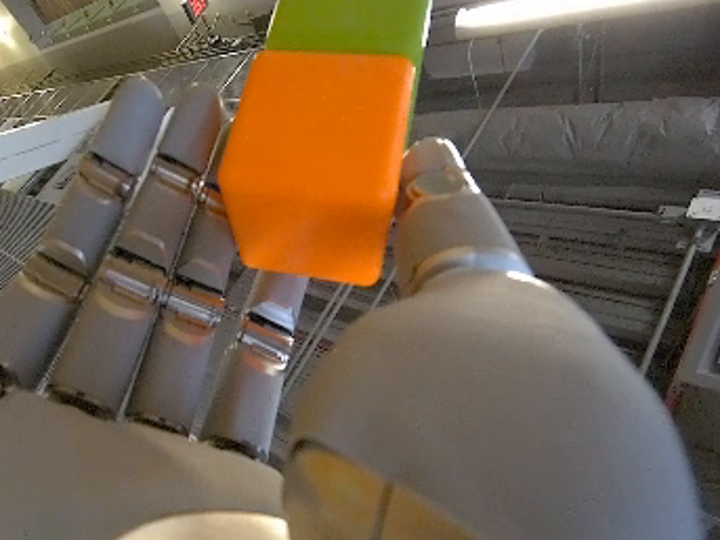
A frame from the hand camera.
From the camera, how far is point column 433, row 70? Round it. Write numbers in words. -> sixteen feet
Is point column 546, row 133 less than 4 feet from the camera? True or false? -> false
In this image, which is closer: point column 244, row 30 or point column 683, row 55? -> point column 683, row 55
